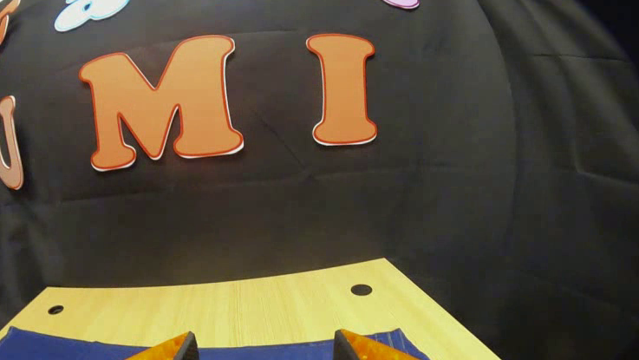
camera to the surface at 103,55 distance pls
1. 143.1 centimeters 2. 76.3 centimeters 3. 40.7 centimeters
3
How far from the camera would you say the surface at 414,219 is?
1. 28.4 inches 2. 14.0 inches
1
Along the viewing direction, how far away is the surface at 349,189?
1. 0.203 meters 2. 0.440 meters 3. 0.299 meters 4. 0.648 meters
4
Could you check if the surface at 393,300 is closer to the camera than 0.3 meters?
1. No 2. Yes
1
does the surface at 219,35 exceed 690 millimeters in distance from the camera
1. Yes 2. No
2
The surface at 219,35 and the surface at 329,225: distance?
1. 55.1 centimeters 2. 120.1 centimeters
1
